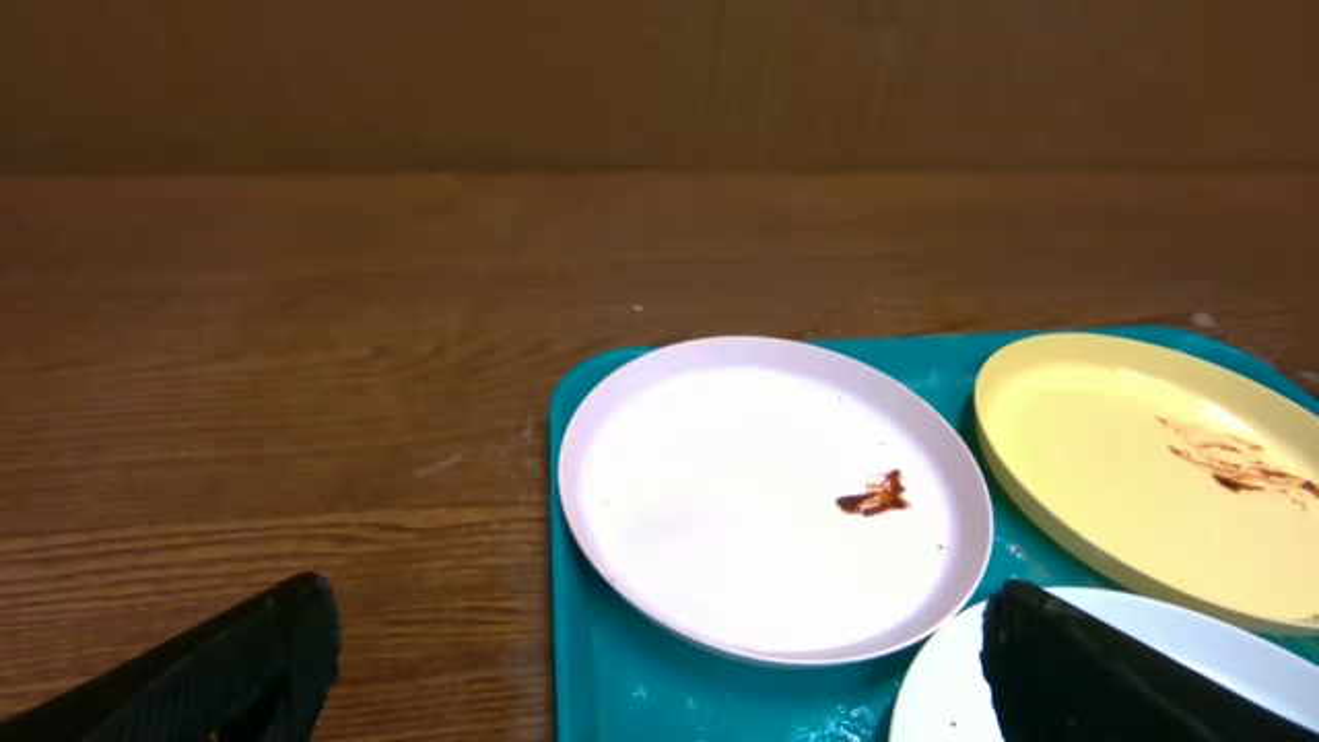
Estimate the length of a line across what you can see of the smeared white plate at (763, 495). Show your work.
True span ≈ 18.5 cm
Edges: (561, 484), (992, 518)
Apparent span = √((992 - 561)² + (518 - 484)²) = 432 px
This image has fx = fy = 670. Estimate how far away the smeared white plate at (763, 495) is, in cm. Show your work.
Depth = focal length × true span / apparent span = 670 × 18.5 / 432 = 28.7 cm
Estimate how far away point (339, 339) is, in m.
0.39
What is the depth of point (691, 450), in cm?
32.4
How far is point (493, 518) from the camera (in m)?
0.29
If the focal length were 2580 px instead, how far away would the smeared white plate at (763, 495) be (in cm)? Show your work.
Depth = focal length × true span / apparent span = 2580 × 18.5 / 432 = 110.5 cm
